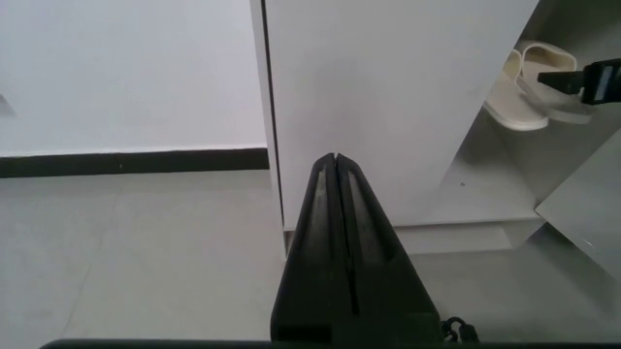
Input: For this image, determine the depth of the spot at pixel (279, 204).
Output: ~42.3 cm
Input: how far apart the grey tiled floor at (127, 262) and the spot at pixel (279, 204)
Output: ~35.5 cm
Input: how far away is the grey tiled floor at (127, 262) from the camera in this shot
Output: ~57.9 cm
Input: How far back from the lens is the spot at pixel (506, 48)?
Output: ~26.9 cm
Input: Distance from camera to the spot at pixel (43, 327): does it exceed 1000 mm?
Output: no
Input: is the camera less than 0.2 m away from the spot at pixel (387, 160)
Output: no
